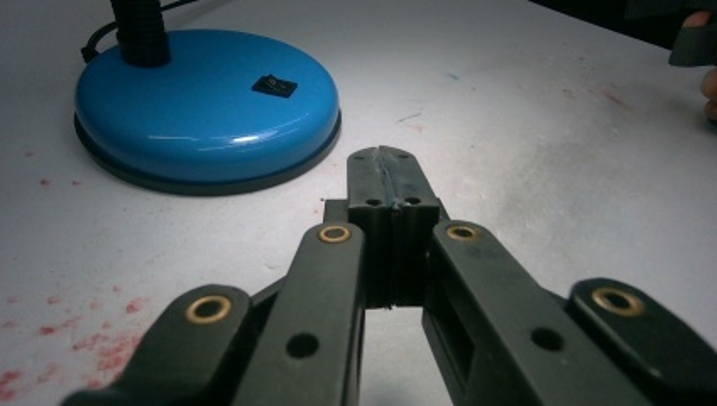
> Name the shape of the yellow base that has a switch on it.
The base is blue, not yellow; it's round.
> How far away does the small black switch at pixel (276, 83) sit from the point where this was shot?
~20.3 centimeters
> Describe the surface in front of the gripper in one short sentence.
It is a plain whitish-grey tabletop with some reddish stains.
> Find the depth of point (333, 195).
~18.6 centimeters
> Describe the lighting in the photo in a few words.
Dim and uneven, with darkened corners.
